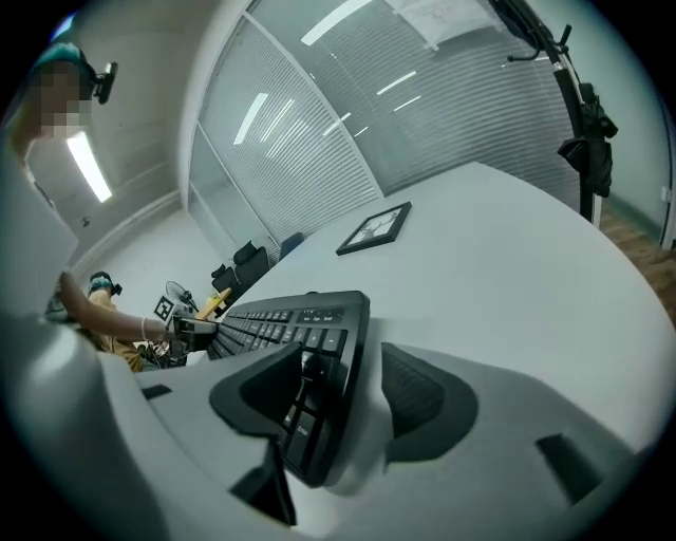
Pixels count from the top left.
[INFO] distance to pixel (300, 207) minus distance to the keyboard near (285, 317): 91.5cm
[INFO] camera depth of pixel (286, 294): 35.6cm
[INFO] farther item, pixel (247, 187) vs pixel (336, 347): Pixel (247, 187)
[INFO] measured depth of pixel (337, 387): 8.4cm
